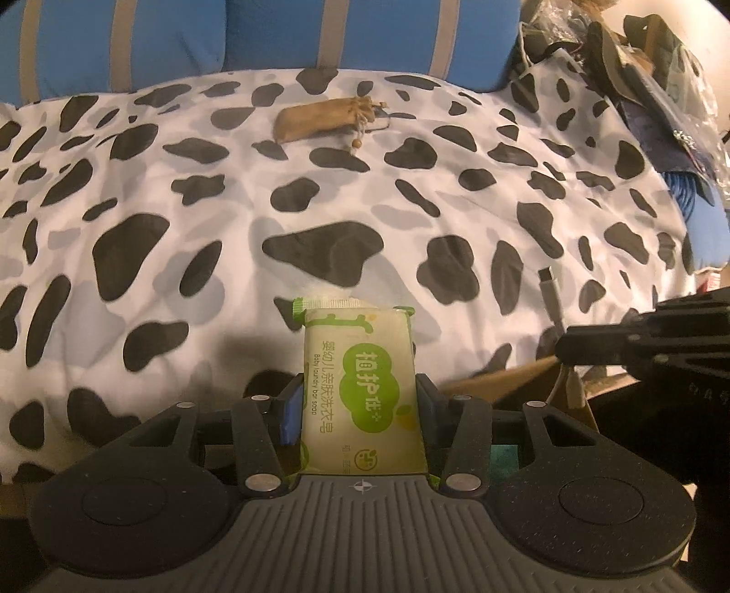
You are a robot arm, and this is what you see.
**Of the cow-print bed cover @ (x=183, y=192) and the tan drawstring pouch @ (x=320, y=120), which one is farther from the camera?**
I'd go with the tan drawstring pouch.

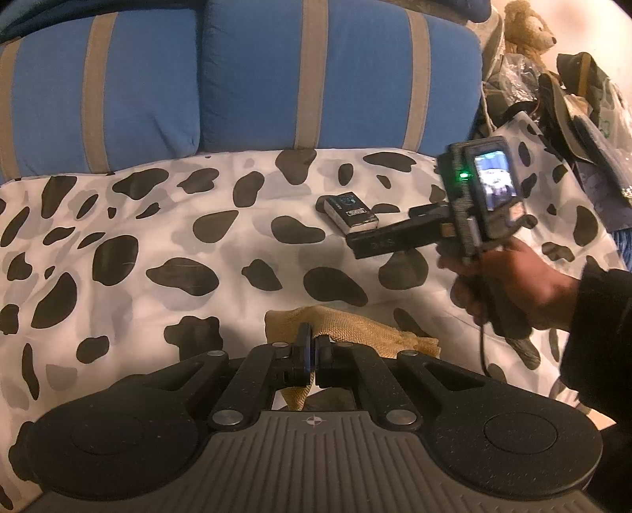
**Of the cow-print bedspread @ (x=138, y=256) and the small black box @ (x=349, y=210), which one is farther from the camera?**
I'd go with the small black box.

